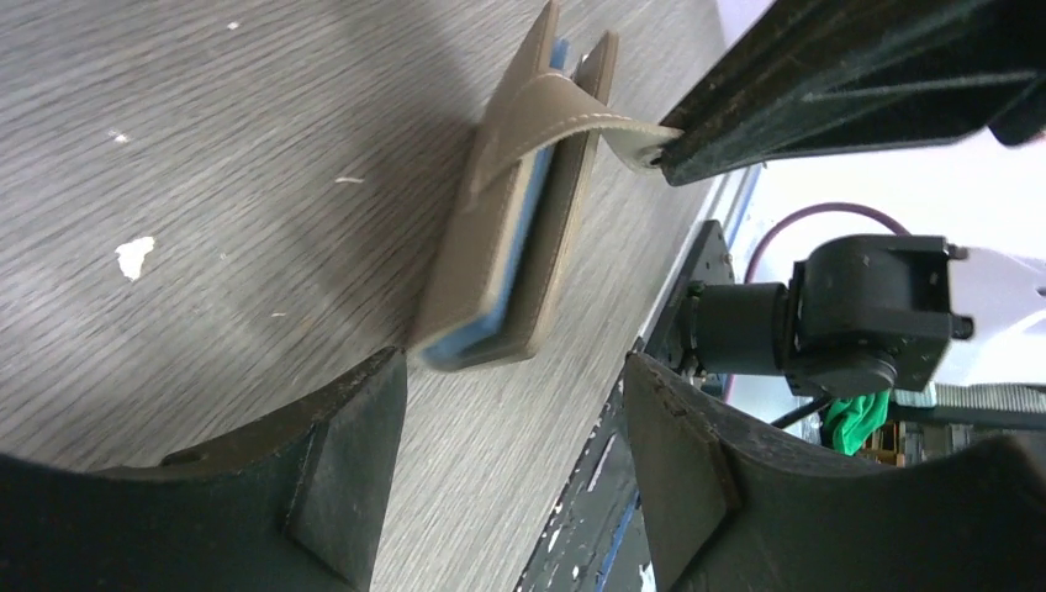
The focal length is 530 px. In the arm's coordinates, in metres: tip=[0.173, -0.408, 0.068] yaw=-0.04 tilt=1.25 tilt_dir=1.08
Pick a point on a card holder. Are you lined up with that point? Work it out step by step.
Card holder: pixel (498, 270)
Going straight down, the gripper lands at: (487, 363)
Error right in the picture ≈ -0.014 m (as if seen from straight overhead; perspective puts the point's pixel right of the landing spot)
Error up in the picture ≈ 0.023 m
Picture right, in the arm's axes = (cos(yaw), sin(yaw)) = (cos(-0.04), sin(-0.04)) = (0.999, -0.040)
Picture up, in the arm's axes = (-sin(yaw), cos(yaw)) = (0.040, 0.999)
Move = error right × picture right + error up × picture up = -0.014 × (0.999, -0.040) + 0.023 × (0.040, 0.999) = (-0.013, 0.024) m
New position = tip + move = (0.173, -0.408) + (-0.013, 0.024) = (0.160, -0.384) m
Length of the move = √((-0.013)² + 0.024²) = 0.027 m
Lined up (within 0.02 m)? 0.027 ≥ 0.02, so no
